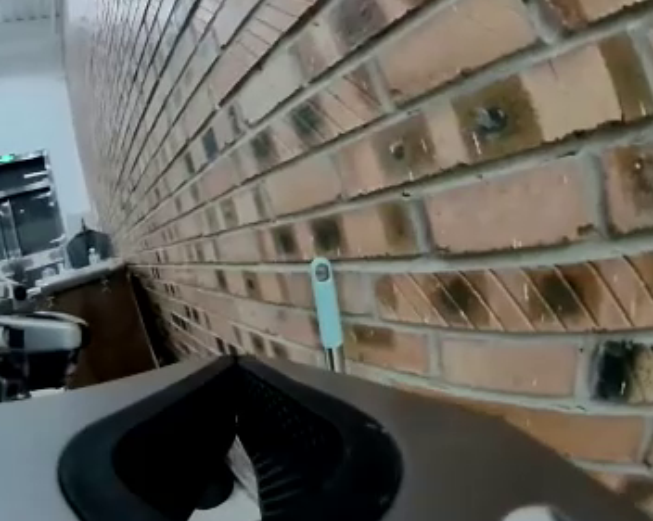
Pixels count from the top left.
> Let me know the depth of the spot at pixel (23, 73). Report lengths in inches.
84.5
> Kindly provide the distance between the spot at pixel (167, 93) and the spot at pixel (314, 36). Report lengths in inches.
15.7
> Work out how far the spot at pixel (314, 36) is from the camera's viewpoint. Report lengths in inches.
8.6
> Out of the spot at pixel (110, 88) and the spot at pixel (12, 82), which one is the farther away?
spot at pixel (12, 82)
> Quick one: depth of the spot at pixel (167, 93), in inches?
17.2
> From the camera, how far is the spot at pixel (82, 186), in inches?
127.5
> I'd like the distance from the camera to the spot at pixel (370, 375). Report lengths in inches.
12.8
